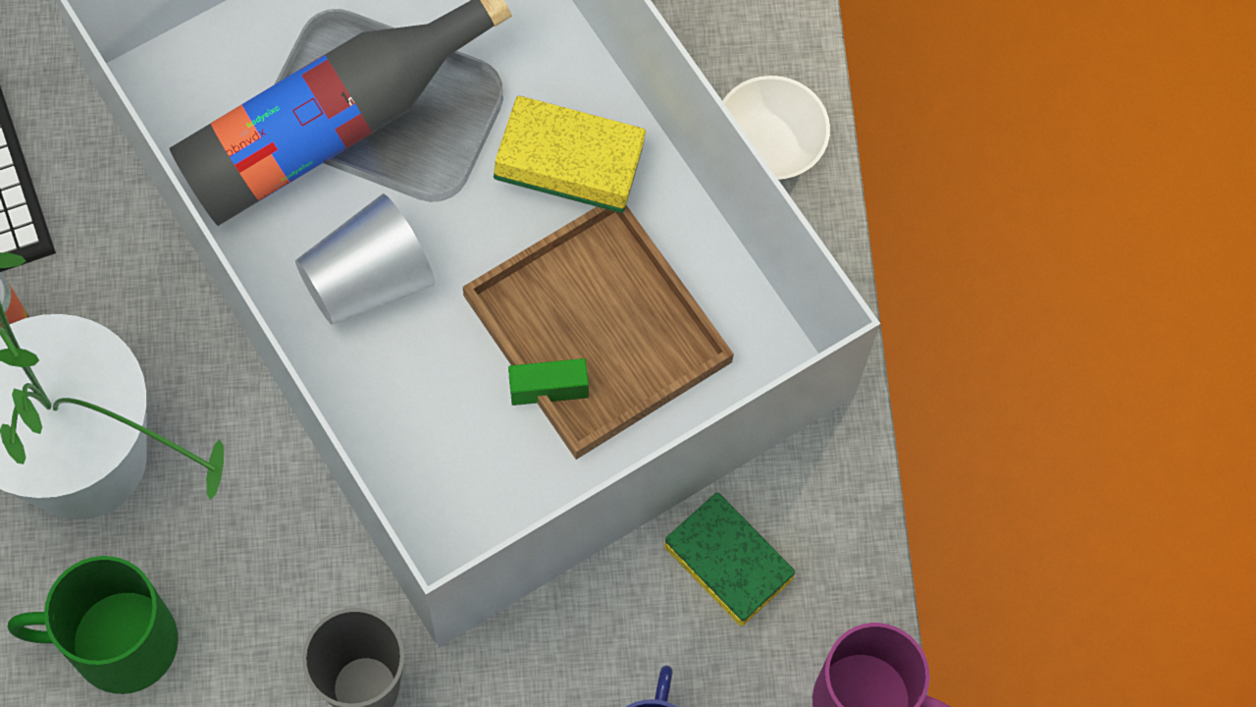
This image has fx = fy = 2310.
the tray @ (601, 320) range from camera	193 cm.
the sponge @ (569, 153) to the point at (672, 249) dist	12 cm.
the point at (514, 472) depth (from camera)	188 cm.
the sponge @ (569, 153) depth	193 cm.
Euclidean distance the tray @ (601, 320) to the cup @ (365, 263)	21 cm.
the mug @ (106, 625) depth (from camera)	183 cm.
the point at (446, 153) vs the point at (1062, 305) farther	The point at (1062, 305).
